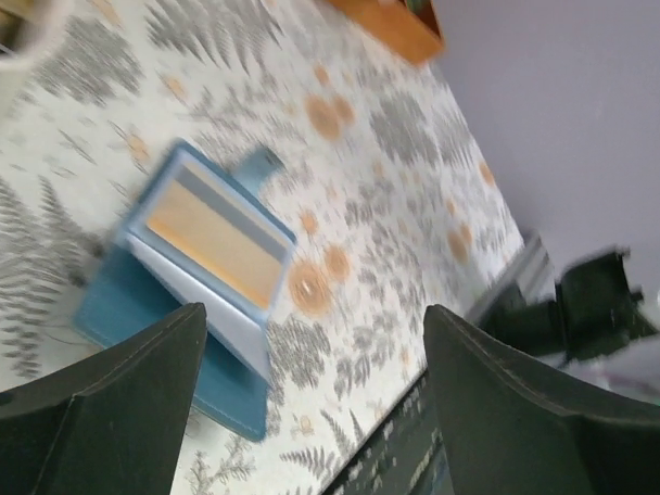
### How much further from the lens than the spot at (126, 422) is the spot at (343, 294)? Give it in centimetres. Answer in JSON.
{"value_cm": 26.5}

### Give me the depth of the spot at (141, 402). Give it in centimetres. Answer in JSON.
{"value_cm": 9.6}

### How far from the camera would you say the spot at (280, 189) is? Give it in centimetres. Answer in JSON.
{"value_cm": 34.5}

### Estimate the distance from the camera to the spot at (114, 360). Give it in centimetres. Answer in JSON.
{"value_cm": 9.4}

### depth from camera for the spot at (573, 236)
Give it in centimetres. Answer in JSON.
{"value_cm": 73.2}

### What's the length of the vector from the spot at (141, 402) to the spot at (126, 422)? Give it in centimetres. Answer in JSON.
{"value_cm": 0.7}

